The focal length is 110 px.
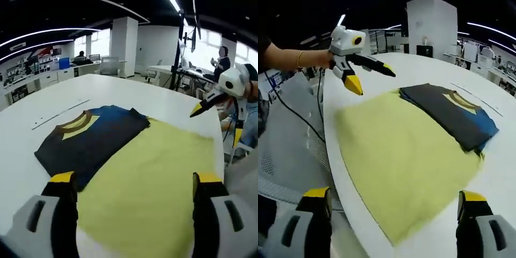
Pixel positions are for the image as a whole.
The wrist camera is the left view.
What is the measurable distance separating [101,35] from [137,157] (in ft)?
21.446

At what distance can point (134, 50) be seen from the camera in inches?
156.14

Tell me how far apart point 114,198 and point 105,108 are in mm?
316

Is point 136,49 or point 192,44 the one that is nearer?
point 192,44

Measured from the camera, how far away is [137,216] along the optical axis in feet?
0.457

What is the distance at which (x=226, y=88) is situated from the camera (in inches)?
7.33

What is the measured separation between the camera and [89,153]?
0.787ft

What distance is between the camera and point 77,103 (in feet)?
1.503

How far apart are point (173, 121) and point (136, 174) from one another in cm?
24.4

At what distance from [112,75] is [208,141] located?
9.214 feet

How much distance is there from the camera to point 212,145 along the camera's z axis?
273 mm

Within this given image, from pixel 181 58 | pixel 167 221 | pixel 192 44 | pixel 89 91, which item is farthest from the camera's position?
pixel 192 44

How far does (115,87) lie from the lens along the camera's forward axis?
25.72 inches

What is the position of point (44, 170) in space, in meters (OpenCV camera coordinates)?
(-0.189, 0.095, 0.190)

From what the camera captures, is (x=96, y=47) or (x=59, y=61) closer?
(x=59, y=61)

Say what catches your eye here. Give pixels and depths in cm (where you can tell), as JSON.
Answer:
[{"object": "round white table", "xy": [4, 161]}, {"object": "folded garment", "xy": [91, 143], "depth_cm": 26.7}, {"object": "yellow template", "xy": [155, 180], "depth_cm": 19.6}, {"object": "thin pale strip", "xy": [59, 114], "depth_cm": 38.1}]

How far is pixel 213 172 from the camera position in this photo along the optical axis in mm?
200

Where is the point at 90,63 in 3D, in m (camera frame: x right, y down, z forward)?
(-0.973, -1.615, 2.380)
